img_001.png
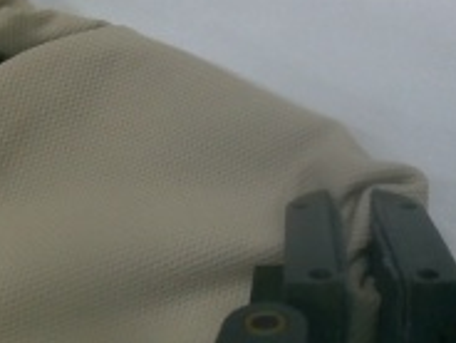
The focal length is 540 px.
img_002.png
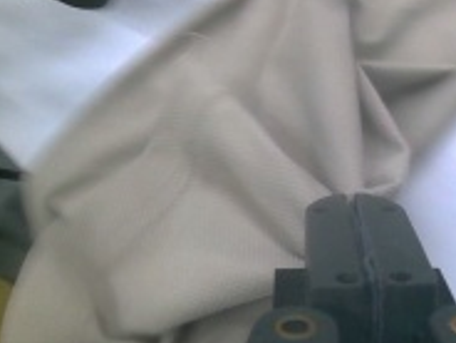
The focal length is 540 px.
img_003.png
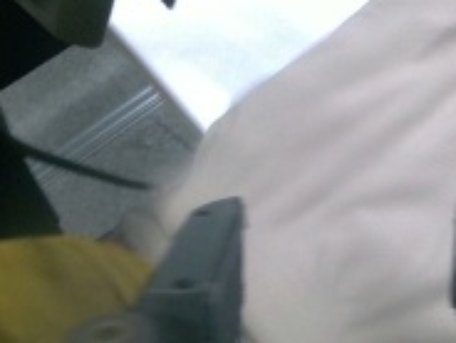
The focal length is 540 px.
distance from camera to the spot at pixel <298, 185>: 20.7 centimeters
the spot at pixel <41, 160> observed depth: 145.4 centimeters
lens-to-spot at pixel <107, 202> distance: 127.9 centimeters
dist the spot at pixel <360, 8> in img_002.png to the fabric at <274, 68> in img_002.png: 3.8 centimeters
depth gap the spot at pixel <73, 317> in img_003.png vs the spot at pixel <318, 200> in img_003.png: 10.1 centimeters
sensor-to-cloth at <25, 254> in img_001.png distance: 9.7 centimeters
